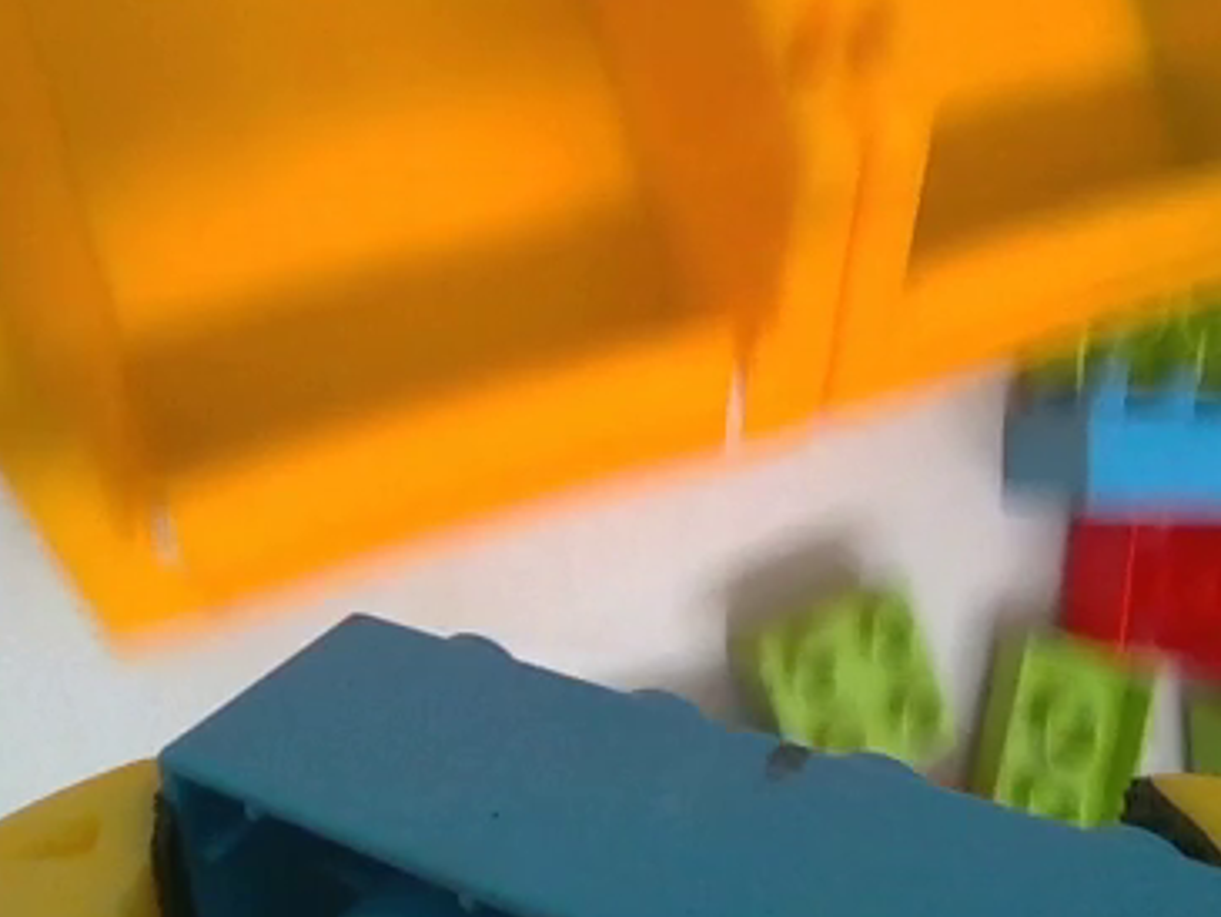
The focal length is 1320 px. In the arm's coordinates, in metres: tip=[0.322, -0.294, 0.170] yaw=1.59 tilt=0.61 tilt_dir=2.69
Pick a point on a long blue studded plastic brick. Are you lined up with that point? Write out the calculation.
Long blue studded plastic brick: pixel (704, 891)
Where the gripper would land if it went straight down: (696, 846)
Offset right in the picture ≈ -0.007 m
Offset up in the picture ≈ 0.004 m
Picture right, in the arm's axes = (cos(yaw), sin(yaw)) = (cos(1.59), sin(1.59)) = (-0.019, 1.000)
Picture up, in the arm's axes = (-sin(yaw), cos(yaw)) = (-1.000, -0.019)
Move = offset right × picture right + offset up × picture up = -0.007 × (-0.019, 1.000) + 0.004 × (-1.000, -0.019) = (-0.004, -0.007) m
Goal = tip + move = (0.322, -0.294) + (-0.004, -0.007) = (0.318, -0.301) m
Length of the move = √((-0.004)² + (-0.007)²) = 0.008 m
Lined up (within 0.02 m)? 0.008 < 0.02, so yes
